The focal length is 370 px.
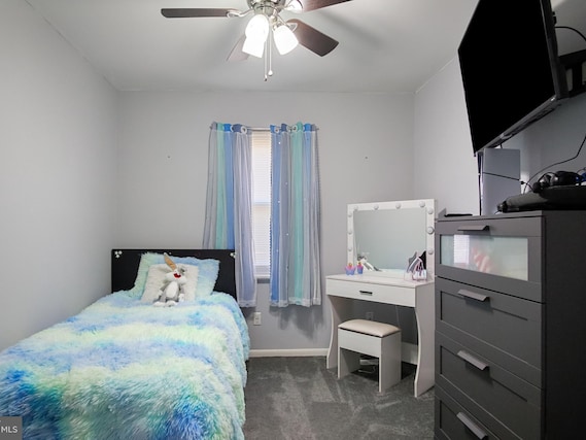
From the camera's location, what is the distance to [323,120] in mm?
3507

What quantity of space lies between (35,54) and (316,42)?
5.30 feet

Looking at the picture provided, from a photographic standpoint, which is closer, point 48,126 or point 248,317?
point 48,126

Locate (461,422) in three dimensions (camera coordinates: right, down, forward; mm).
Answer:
(719, 865, 1605)

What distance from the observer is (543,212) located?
118cm

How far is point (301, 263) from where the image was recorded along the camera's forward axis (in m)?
3.37

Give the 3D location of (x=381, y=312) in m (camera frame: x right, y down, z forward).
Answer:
(0.81, 0.86, 3.45)

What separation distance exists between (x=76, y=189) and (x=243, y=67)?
1.54 metres

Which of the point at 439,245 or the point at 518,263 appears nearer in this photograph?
the point at 518,263

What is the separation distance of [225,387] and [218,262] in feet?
5.74

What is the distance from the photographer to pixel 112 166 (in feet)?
10.6

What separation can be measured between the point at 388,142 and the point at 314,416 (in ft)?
8.09

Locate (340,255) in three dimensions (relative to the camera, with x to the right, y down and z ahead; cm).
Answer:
(45, 33, 352)

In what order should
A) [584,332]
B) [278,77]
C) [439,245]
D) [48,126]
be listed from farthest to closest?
[278,77] > [48,126] > [439,245] > [584,332]

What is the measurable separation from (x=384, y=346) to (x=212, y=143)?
2.24 m

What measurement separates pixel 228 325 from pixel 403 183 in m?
2.18

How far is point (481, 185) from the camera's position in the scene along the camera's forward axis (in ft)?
6.14

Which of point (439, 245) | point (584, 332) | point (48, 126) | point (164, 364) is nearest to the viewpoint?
point (584, 332)

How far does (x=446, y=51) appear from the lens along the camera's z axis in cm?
270

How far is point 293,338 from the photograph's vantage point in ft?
11.4

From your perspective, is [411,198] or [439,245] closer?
[439,245]

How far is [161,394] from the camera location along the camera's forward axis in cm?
132

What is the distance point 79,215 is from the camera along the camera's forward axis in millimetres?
2600
